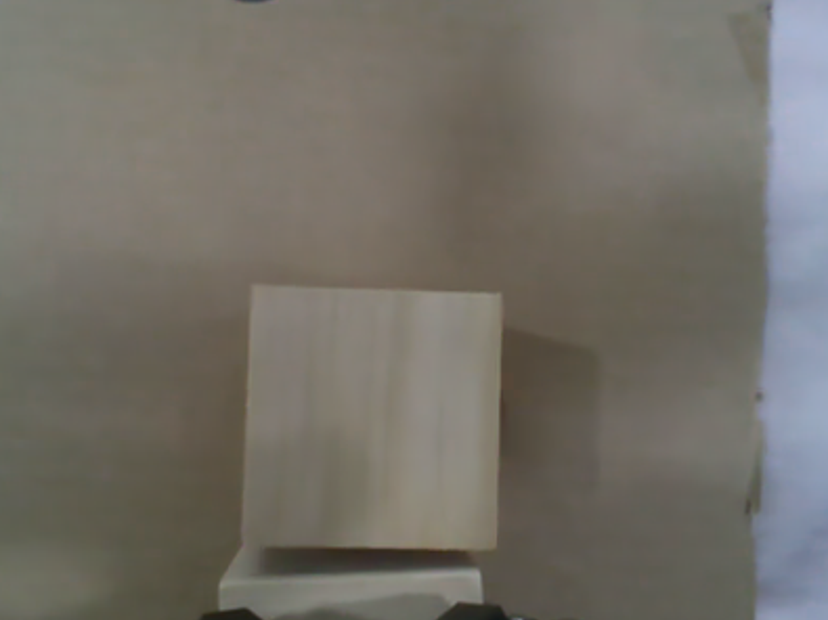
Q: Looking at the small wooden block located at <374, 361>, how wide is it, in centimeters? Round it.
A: 6 cm
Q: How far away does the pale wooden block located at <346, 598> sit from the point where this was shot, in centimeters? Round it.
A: 18 cm
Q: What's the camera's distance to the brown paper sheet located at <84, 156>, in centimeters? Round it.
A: 28 cm
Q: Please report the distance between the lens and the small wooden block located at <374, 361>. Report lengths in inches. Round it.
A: 9 in
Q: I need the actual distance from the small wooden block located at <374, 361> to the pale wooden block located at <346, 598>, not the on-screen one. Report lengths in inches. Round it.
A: 2 in
